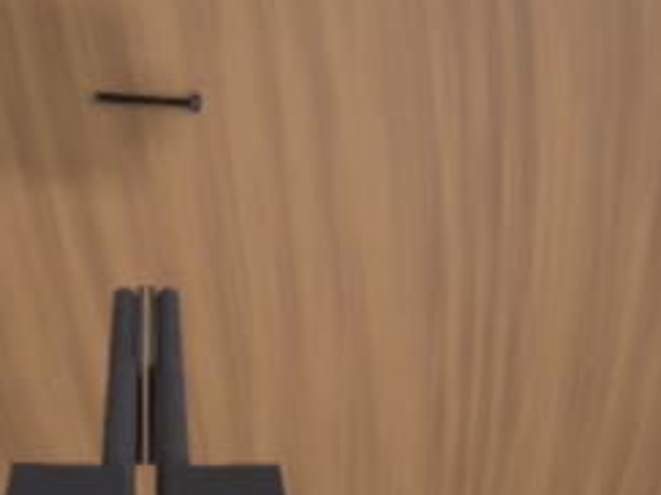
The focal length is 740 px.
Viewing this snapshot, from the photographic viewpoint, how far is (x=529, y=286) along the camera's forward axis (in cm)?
22.1

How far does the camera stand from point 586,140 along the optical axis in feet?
0.664

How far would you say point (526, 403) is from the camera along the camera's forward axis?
24.3 cm

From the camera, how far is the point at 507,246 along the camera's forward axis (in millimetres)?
214

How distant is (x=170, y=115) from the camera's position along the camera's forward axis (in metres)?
0.183

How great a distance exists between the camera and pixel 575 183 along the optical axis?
20.8cm

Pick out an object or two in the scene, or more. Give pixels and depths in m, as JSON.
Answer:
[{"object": "bolt", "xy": [150, 99], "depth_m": 0.177}]
